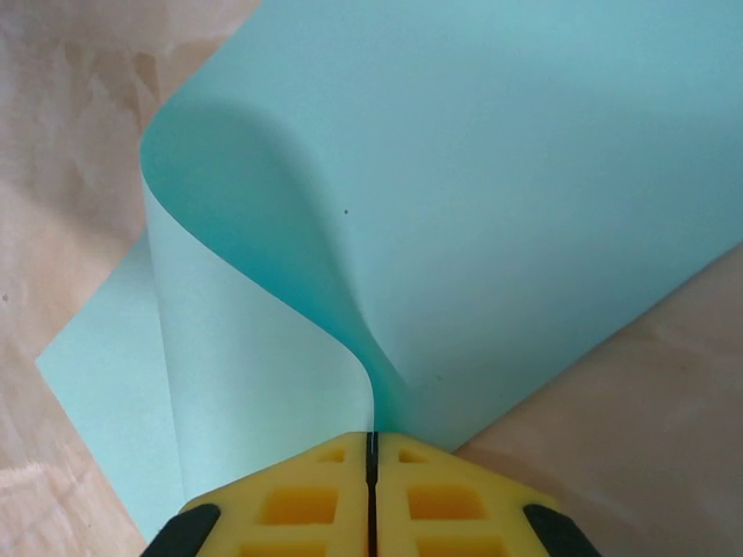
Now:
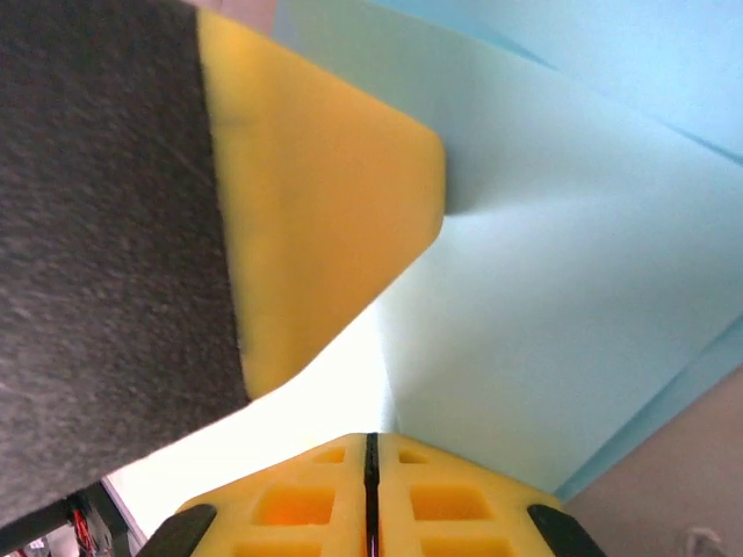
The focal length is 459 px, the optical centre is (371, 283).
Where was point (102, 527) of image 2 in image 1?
out of view
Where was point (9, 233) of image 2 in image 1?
out of view
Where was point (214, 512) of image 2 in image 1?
on the gripper
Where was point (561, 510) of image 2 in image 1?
on the gripper
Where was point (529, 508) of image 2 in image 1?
on the gripper
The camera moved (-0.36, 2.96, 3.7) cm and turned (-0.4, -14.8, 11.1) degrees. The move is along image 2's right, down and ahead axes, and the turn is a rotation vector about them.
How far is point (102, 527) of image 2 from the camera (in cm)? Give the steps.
Same point in image 1: out of view, so can't triangulate
Estimated depth ≈ 30.5 cm
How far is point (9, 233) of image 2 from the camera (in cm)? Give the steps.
Same point in image 1: out of view, so can't triangulate
Estimated depth ≈ 3.5 cm
